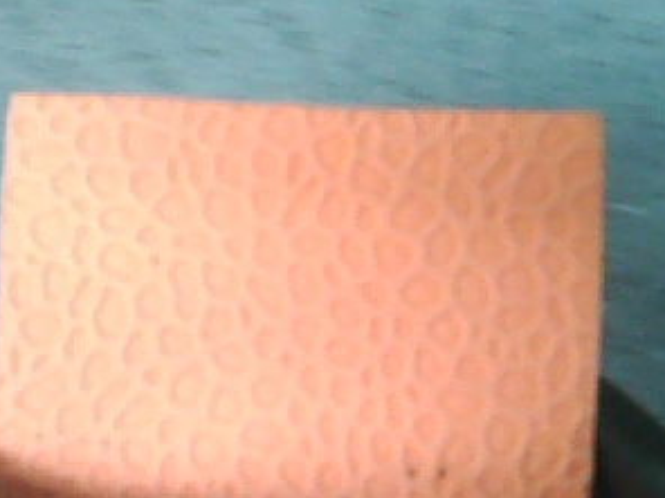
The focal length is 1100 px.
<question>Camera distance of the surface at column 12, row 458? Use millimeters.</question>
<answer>Close to 103 millimeters.</answer>
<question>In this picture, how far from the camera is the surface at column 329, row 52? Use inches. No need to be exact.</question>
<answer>Somewhere near 10 inches.</answer>
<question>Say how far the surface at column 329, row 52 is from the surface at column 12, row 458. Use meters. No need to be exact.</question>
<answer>Approximately 0.16 meters.</answer>
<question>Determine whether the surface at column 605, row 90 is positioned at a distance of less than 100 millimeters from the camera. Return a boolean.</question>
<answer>False</answer>
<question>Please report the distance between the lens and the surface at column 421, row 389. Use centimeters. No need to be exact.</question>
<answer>11 centimeters from the camera.</answer>
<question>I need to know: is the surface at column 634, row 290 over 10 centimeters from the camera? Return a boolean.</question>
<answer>True</answer>
